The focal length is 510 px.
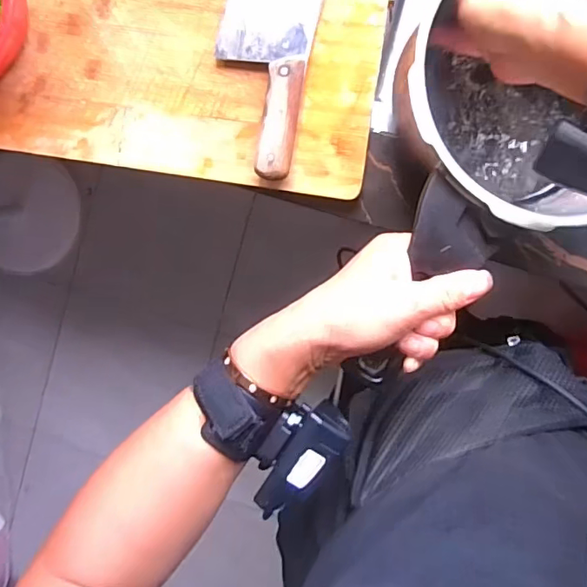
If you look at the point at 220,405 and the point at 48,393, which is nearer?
the point at 220,405

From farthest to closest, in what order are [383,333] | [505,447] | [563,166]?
[505,447]
[383,333]
[563,166]

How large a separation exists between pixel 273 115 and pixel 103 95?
169 mm

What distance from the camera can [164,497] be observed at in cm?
32.5

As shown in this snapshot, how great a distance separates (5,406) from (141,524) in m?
1.302

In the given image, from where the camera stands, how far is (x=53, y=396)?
1.488 meters

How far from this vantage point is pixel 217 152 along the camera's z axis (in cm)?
44.6

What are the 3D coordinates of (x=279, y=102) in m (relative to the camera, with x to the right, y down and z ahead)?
(-0.012, -0.160, 0.402)

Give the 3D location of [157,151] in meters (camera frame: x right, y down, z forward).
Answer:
(-0.122, -0.130, 0.451)

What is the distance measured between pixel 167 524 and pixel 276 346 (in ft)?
0.388

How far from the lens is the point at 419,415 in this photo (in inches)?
16.47

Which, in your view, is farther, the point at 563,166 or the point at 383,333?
the point at 383,333

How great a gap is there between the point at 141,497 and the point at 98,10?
1.300ft

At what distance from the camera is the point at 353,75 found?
41.2 cm

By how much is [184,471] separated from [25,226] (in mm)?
1182

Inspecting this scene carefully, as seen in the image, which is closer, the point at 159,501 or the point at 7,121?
the point at 159,501

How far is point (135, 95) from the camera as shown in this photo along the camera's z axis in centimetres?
44.3

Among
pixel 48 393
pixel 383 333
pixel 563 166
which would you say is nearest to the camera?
pixel 563 166

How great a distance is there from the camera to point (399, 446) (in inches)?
16.15

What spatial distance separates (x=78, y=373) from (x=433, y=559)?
1.410 metres

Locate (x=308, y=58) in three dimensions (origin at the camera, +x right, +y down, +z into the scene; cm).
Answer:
(1.3, -20.1, 40.6)

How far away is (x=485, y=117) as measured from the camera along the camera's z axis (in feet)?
1.327

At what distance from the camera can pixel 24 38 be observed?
1.463 ft
